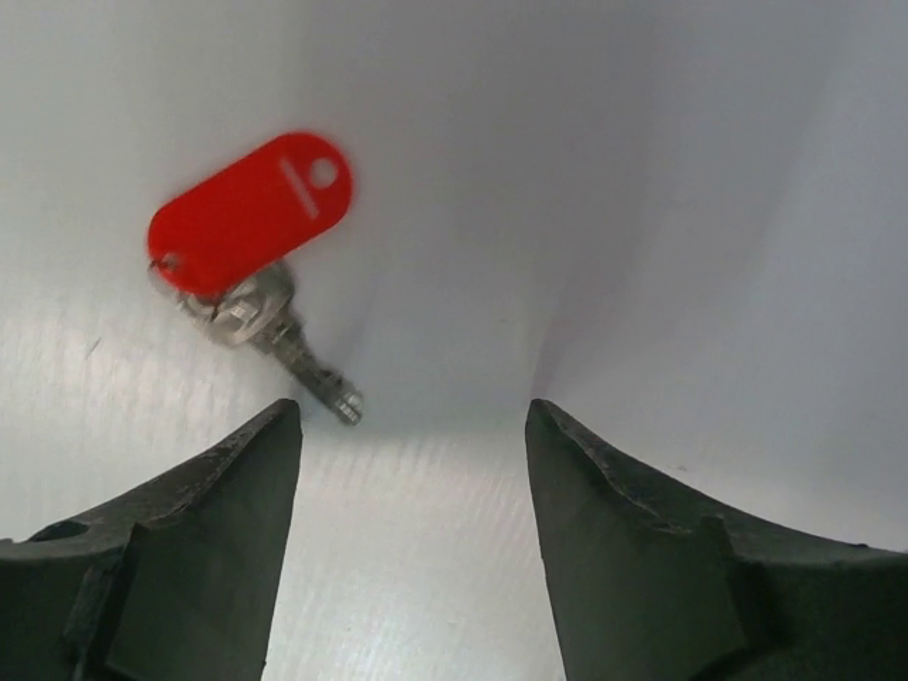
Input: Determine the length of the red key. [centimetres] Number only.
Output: 4.8
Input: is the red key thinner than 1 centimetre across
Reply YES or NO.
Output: NO
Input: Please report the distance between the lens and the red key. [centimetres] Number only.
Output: 13.2
